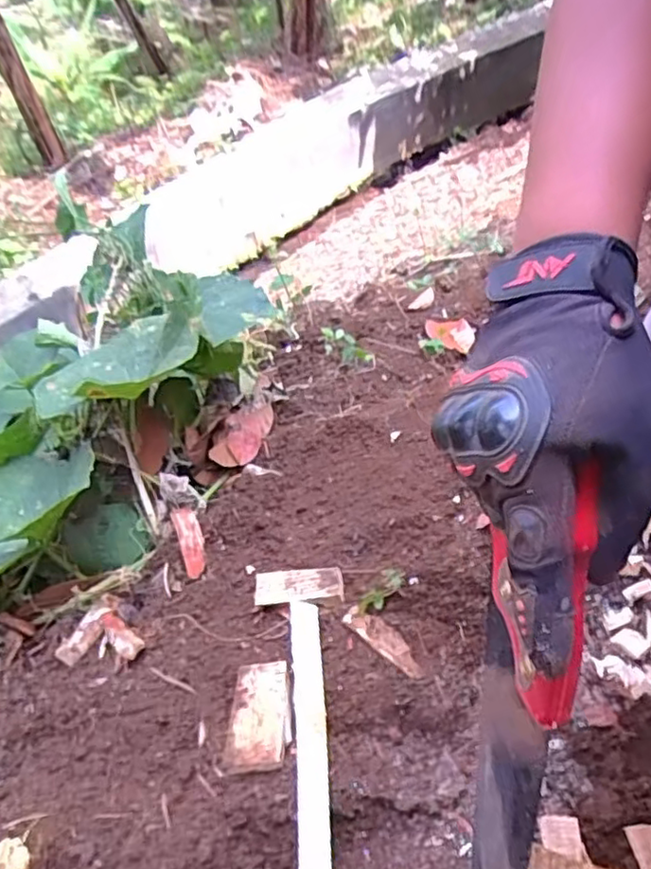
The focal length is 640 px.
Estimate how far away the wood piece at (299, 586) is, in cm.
65.1
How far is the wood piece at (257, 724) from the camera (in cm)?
56.9
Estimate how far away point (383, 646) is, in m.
0.592
